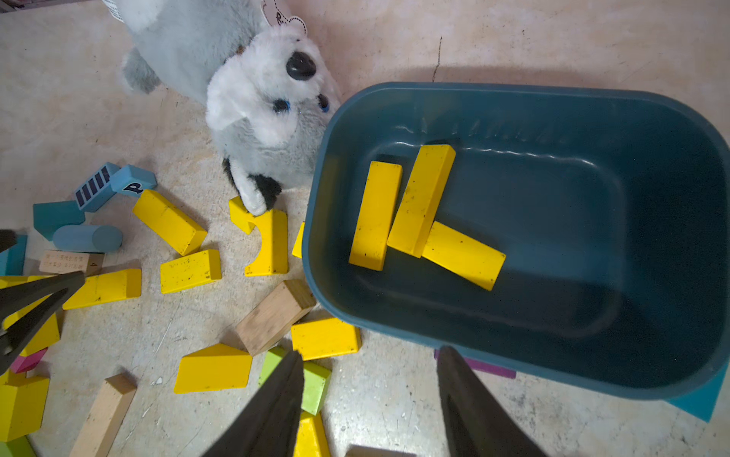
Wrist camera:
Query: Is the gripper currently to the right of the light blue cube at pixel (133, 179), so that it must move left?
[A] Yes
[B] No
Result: A
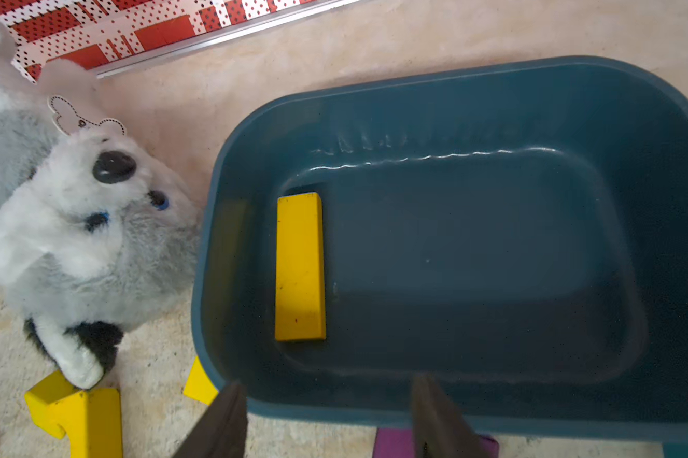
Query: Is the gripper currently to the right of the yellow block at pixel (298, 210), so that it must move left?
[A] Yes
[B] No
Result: A
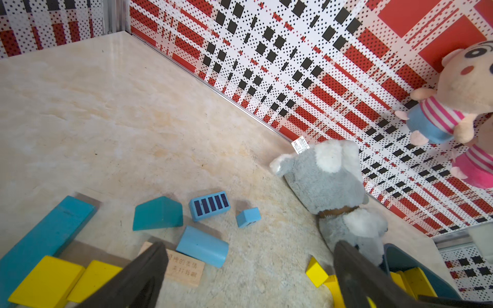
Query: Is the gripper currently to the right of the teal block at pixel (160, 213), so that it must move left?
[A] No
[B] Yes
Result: B
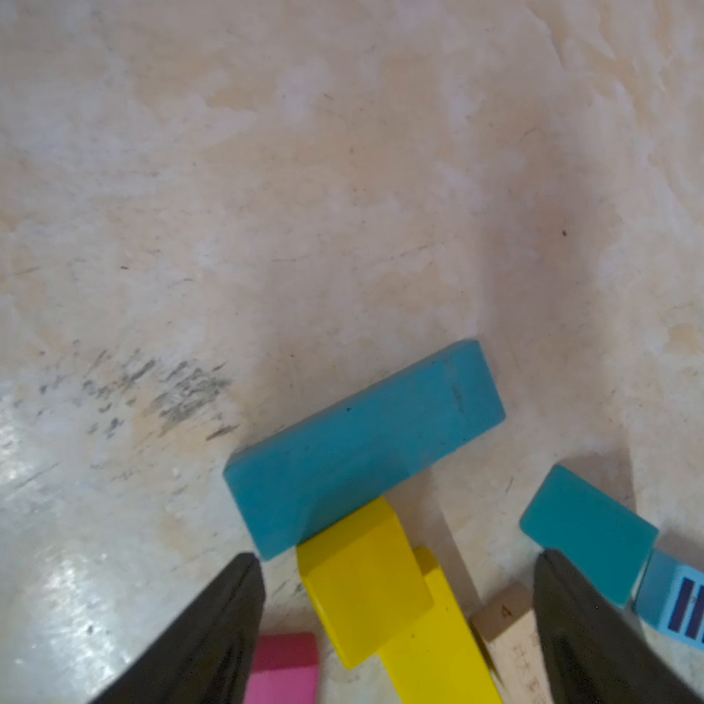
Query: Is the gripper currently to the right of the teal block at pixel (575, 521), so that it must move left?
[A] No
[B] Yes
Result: A
